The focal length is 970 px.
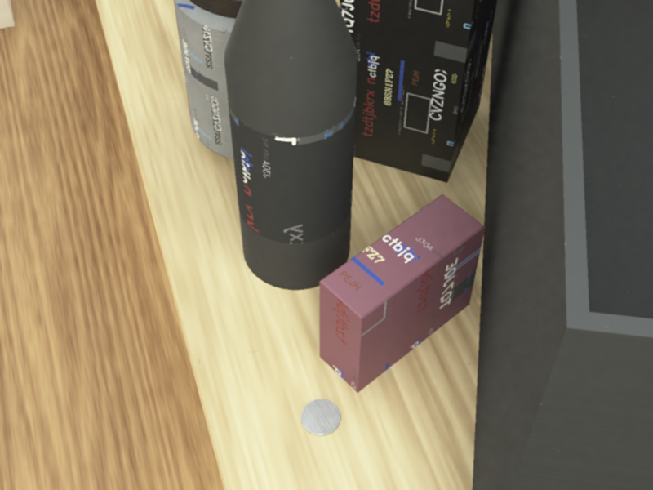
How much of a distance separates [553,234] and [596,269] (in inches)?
10.19

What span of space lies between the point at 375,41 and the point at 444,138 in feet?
0.23

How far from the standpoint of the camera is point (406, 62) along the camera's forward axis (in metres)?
0.52

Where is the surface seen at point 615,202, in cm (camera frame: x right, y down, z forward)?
(16.8, -2.4, 56.5)

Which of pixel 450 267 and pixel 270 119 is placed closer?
pixel 270 119

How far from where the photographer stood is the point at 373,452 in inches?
18.39

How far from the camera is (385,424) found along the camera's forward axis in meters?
0.48

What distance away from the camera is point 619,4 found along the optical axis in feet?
2.24

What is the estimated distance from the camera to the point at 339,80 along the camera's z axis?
0.43 meters

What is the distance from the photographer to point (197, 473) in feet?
3.88

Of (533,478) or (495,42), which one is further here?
(495,42)

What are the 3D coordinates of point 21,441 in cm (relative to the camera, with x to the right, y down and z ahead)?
(-37.8, 24.3, 120.8)

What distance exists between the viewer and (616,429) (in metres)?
0.28

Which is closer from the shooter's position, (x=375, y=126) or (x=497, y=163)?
(x=497, y=163)

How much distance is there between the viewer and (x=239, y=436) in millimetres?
472

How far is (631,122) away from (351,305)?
0.27 meters

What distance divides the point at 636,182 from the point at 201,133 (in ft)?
0.85
